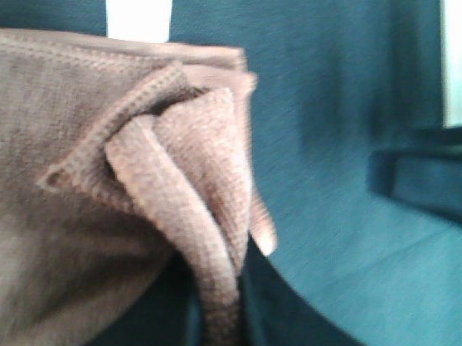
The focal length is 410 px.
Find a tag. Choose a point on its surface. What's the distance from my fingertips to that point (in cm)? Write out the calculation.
Where the fingertips would meet: pixel (214, 255), depth ≈ 12.1 cm
Tag: pixel (140, 9), depth ≈ 19.2 cm
Forward = object depth − fingertip depth = 19.2 − 12.1 = 7.1 cm
Right of the fingertips ≈ -3.5 cm
Down from the fingertips ≈ -9.6 cm
Distance = √(forward² + right² + down²) = √(7.1² + (-3.5)² + (-9.6)²) = 12.4 cm
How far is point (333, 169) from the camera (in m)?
0.288
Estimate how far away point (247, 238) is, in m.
0.105
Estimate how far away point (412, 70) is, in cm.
34.9
